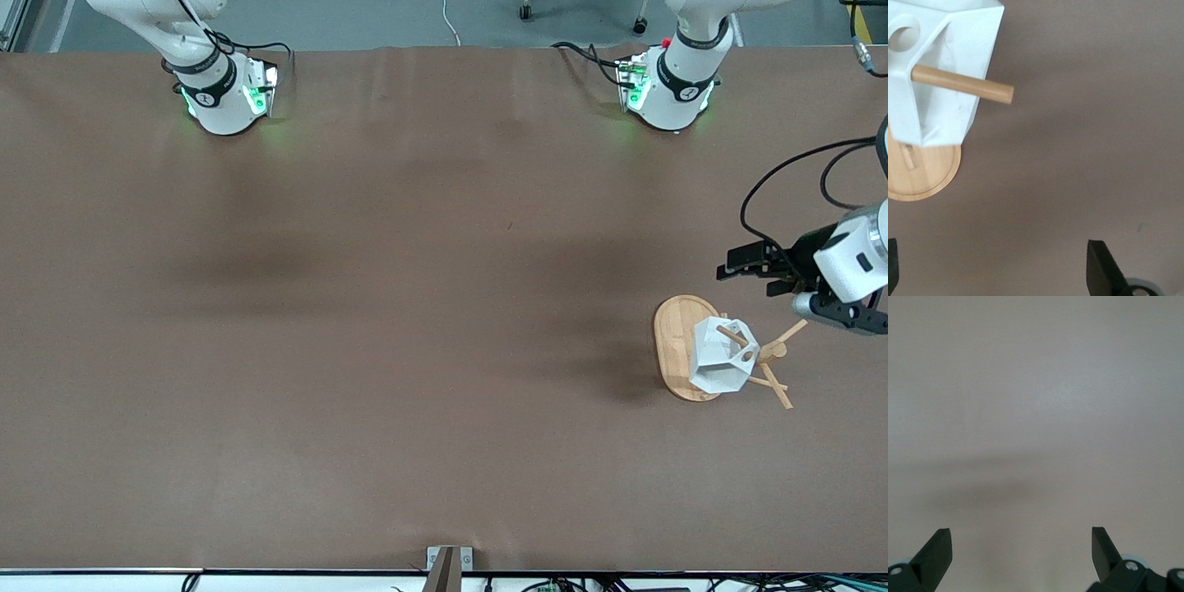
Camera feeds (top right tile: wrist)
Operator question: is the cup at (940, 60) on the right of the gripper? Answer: No.
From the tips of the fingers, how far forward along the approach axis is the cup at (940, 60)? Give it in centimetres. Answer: Approx. 3.2 centimetres.
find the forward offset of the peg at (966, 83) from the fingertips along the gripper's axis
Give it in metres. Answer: That'd be 0.012 metres.
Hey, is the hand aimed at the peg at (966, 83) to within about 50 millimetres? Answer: No.
